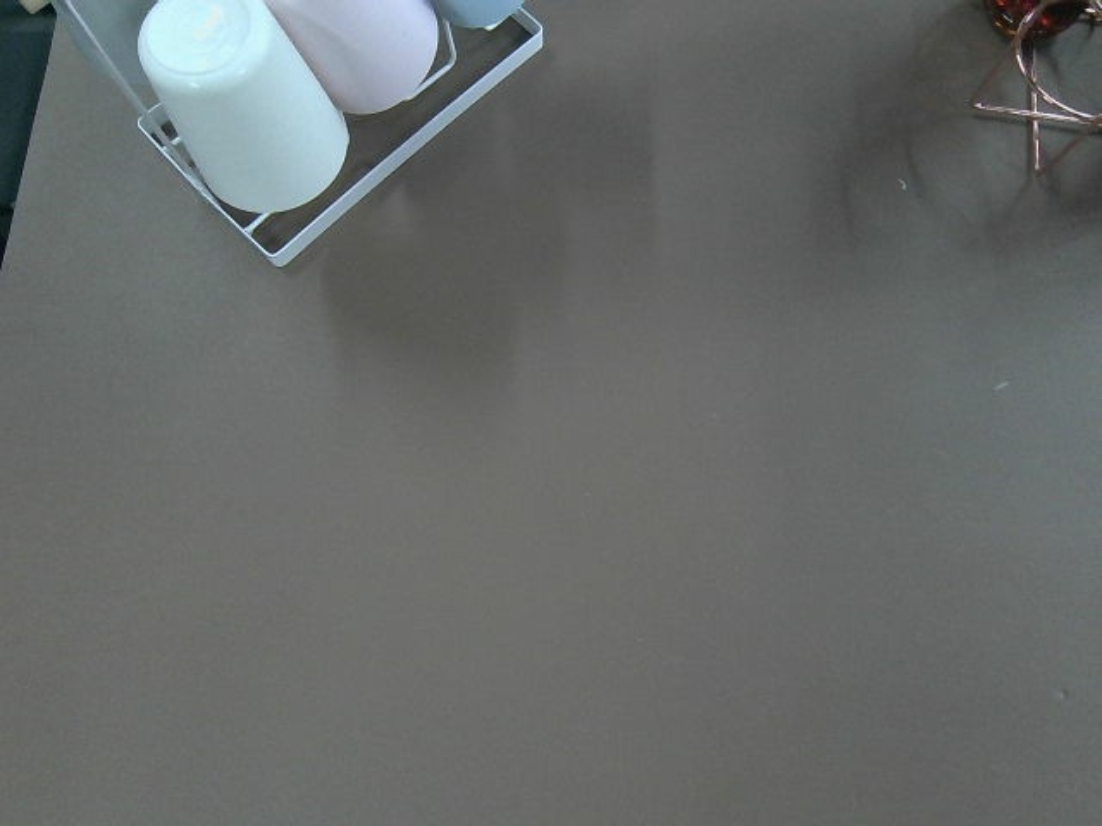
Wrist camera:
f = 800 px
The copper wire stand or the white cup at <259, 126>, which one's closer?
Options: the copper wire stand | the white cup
the white cup
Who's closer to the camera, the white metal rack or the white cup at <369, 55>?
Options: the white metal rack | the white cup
the white cup
